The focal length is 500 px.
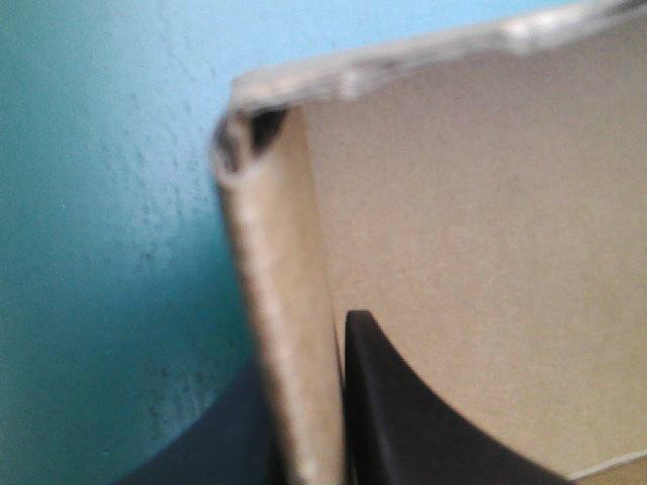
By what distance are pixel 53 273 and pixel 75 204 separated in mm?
37

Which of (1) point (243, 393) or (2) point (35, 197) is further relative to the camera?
(2) point (35, 197)

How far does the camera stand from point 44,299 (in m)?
0.252

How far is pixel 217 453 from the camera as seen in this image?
66mm

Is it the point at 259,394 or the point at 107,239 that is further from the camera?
the point at 107,239

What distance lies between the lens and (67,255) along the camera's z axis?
25.8cm

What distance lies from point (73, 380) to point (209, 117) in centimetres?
15.5

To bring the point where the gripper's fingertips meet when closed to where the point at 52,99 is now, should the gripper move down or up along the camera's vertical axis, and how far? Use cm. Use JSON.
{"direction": "up", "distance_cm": 9.4}

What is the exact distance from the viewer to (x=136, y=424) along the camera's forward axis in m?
0.257

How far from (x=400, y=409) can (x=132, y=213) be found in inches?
8.93

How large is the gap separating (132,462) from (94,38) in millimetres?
225

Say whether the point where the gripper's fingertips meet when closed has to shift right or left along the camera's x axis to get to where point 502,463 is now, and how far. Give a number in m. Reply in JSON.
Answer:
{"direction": "right", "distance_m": 0.021}

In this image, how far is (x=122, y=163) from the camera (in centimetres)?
27.2

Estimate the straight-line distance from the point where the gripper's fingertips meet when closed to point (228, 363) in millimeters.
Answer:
170

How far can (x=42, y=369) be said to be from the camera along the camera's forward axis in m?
0.248

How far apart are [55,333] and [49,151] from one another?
94mm

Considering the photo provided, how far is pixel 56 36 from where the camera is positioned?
0.887ft

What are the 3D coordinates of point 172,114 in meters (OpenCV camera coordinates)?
(-0.083, -0.058, 0.284)

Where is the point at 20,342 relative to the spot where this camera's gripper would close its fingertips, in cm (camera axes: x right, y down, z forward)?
(-14.8, 2.9, 12.7)

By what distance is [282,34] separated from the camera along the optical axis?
1.008 feet

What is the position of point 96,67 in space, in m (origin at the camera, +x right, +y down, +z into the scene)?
(-0.121, -0.082, 0.275)

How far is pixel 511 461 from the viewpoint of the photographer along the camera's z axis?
6.1 cm

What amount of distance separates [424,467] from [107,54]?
0.917 feet

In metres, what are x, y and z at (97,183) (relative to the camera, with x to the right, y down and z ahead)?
(-0.118, -0.018, 0.268)
